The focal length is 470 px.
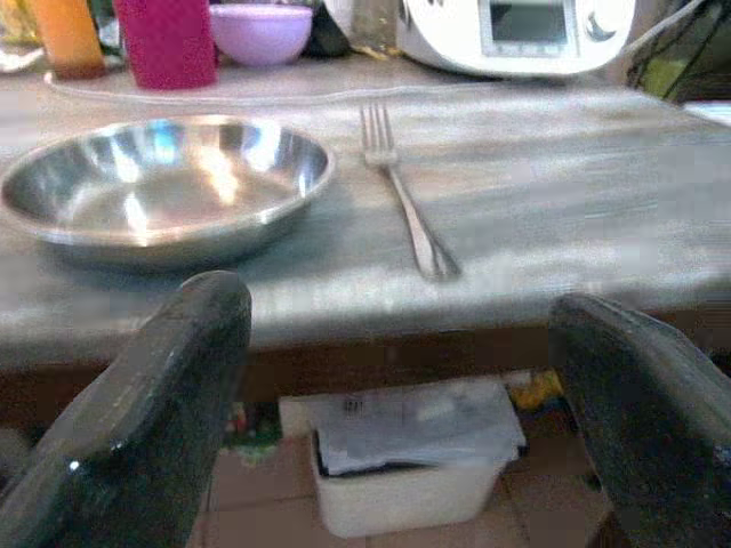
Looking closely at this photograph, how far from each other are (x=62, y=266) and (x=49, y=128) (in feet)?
0.76

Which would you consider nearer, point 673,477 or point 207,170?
point 673,477

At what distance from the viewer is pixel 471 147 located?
1.178ft

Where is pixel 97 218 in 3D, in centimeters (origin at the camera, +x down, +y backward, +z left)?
(-2.7, -23.7, 14.1)

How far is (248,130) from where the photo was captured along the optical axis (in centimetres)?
28.9

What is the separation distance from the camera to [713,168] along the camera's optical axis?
0.34 metres

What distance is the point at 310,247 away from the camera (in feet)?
0.75

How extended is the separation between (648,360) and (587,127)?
1.342 feet

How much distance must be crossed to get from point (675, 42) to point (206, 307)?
3.047 ft

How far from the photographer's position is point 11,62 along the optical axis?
53.4 cm

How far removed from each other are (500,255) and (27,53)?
692mm

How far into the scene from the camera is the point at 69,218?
0.23m

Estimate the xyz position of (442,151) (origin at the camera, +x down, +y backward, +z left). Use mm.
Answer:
(-91, -351, -54)

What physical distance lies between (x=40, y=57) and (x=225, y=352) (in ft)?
2.23

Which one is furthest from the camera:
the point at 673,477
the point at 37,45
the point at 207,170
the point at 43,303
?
the point at 37,45

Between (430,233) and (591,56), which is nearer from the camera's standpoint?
(430,233)

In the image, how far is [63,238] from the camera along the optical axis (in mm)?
185

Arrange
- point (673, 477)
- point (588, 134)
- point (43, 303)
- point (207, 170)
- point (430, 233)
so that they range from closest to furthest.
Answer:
point (673, 477) < point (43, 303) < point (430, 233) < point (207, 170) < point (588, 134)

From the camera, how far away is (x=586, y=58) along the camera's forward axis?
546 mm

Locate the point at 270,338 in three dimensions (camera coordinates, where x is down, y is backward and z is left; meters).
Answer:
(0.028, -0.194, 0.042)

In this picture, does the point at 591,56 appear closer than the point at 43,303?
No

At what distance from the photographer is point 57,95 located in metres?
0.45

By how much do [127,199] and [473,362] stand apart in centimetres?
20.6
